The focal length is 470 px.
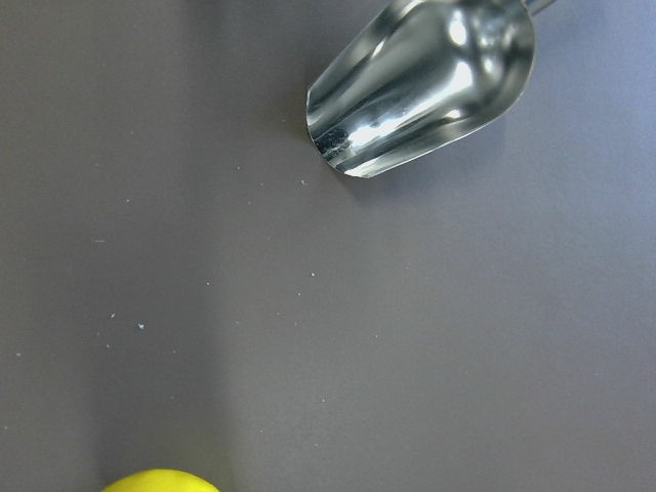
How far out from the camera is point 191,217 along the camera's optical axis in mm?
313

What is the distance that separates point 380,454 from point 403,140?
21.3 cm

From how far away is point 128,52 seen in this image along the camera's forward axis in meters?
0.308

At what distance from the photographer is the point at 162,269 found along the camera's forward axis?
0.313 meters

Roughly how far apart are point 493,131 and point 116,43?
259mm

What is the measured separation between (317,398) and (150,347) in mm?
116

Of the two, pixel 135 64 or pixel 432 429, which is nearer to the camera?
pixel 135 64

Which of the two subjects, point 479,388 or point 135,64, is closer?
point 135,64

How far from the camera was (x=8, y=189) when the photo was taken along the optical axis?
303 mm

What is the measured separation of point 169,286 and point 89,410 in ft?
0.316

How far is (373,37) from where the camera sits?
0.295 metres

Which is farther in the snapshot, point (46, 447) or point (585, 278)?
point (585, 278)

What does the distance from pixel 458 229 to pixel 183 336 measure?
20.0cm

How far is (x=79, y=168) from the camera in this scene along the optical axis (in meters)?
0.306

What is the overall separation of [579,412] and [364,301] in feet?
0.577

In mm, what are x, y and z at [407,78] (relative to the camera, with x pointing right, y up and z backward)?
(49, 104, -296)

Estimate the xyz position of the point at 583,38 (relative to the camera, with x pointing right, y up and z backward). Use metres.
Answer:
(0.180, 0.146, -0.334)

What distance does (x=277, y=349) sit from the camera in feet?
1.050

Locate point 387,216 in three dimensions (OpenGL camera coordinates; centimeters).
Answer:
(4.0, 1.9, -32.5)

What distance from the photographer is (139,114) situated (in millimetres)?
309

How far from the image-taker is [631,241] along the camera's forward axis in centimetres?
34.0
